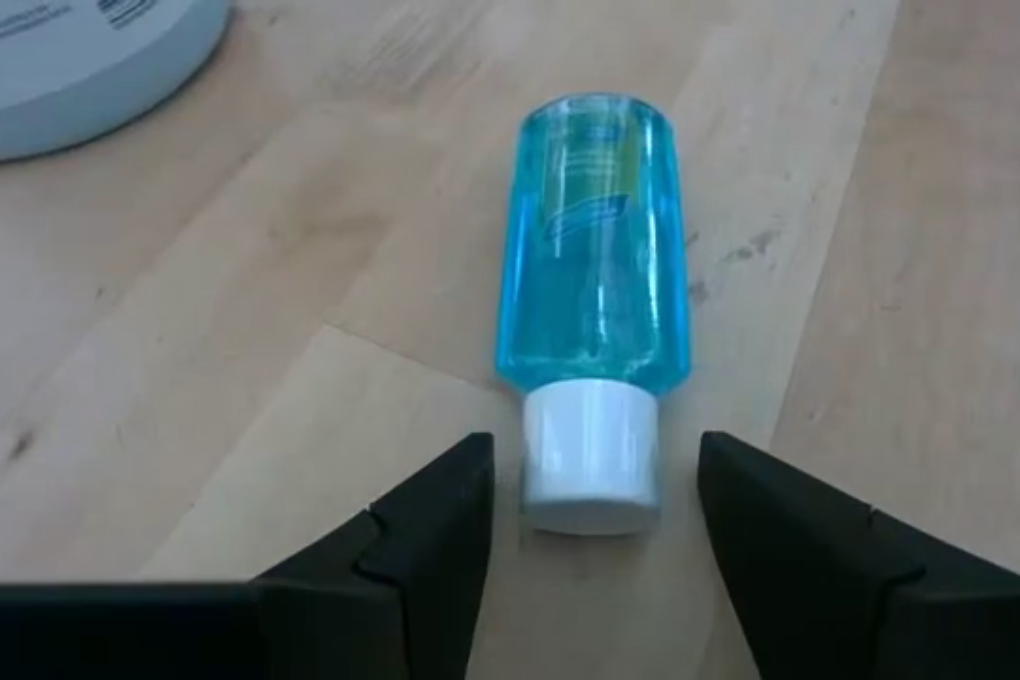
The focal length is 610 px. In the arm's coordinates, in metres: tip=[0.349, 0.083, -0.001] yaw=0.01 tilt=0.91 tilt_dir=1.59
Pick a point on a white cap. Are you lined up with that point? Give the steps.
White cap: at (588, 450)
Spot straight below the gripper: (594, 452)
Gap right in the image ≈ -0.003 m
Gap up in the image ≈ -0.006 m
Image right, in the arm's axes = (cos(yaw), sin(yaw)) = (cos(0.01), sin(0.01)) = (1.000, 0.010)
Image up, in the arm's axes = (-sin(yaw), cos(yaw)) = (-0.010, 1.000)
Move = gap right × image right + gap up × image up = -0.003 × (1.000, 0.010) + (-0.006) × (-0.010, 1.000) = (-0.003, -0.006) m
Goal = tip + move = (0.349, 0.083) + (-0.003, -0.006) = (0.346, 0.077) m
Distance to move = √((-0.003)² + (-0.006)²) = 0.007 m
Lined up (within 0.02 m)? 0.007 < 0.02, so yes
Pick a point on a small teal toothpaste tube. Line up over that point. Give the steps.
Small teal toothpaste tube: at (588, 246)
Spot straight below the gripper: (594, 452)
Gap right in the image ≈ -0.001 m
Gap up in the image ≈ 0.030 m
Image right, in the arm's axes = (cos(yaw), sin(yaw)) = (cos(0.01), sin(0.01)) = (1.000, 0.010)
Image up, in the arm's axes = (-sin(yaw), cos(yaw)) = (-0.010, 1.000)
Move = gap right × image right + gap up × image up = -0.001 × (1.000, 0.010) + 0.030 × (-0.010, 1.000) = (-0.001, 0.030) m
Goal = tip + move = (0.349, 0.083) + (-0.001, 0.030) = (0.348, 0.113) m
Distance to move = √((-0.001)² + 0.030²) = 0.030 m
Lined up already (within 0.02 m)? 0.030 ≥ 0.02, so no
